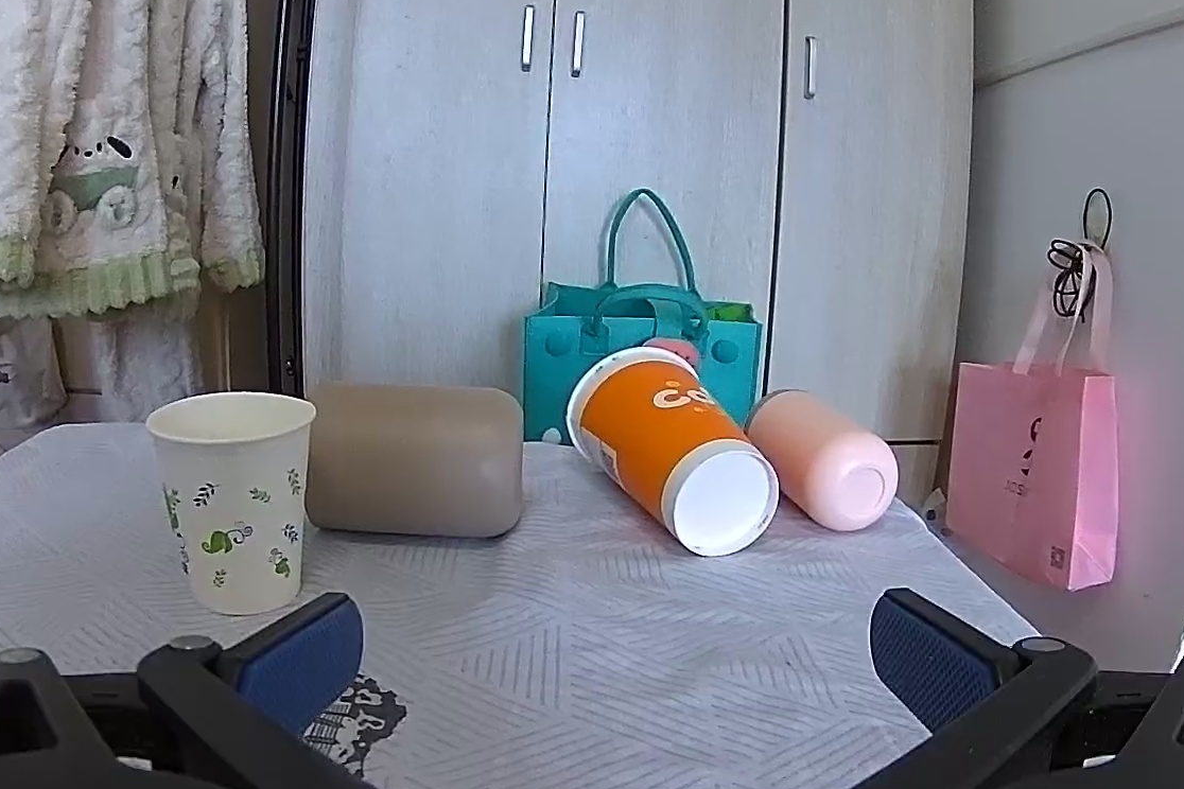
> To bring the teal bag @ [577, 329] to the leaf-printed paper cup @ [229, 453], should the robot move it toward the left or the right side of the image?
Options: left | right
left
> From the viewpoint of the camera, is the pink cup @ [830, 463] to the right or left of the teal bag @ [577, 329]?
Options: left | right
right
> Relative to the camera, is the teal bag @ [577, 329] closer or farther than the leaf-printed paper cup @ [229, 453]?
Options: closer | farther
farther
